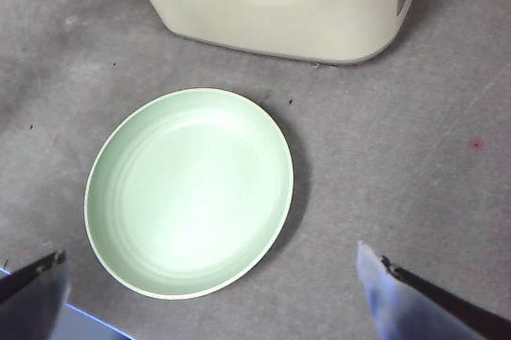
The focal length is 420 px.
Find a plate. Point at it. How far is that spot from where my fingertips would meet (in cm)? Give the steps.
Where the fingertips would meet: pixel (218, 261), depth ≈ 13.4 cm
Plate: pixel (187, 190), depth ≈ 39.2 cm
Ahead = object depth − fingertip depth = 39.2 − 13.4 = 25.8 cm
Right of the fingertips ≈ -2.8 cm
Down from the fingertips ≈ -1.6 cm
Straight-line distance = √(ahead² + right² + down²) = √(25.8² + (-2.8)² + (-1.6)²) = 26.0 cm
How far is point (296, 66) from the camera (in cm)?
41.0
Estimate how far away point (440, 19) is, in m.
0.38
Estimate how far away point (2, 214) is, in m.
0.45
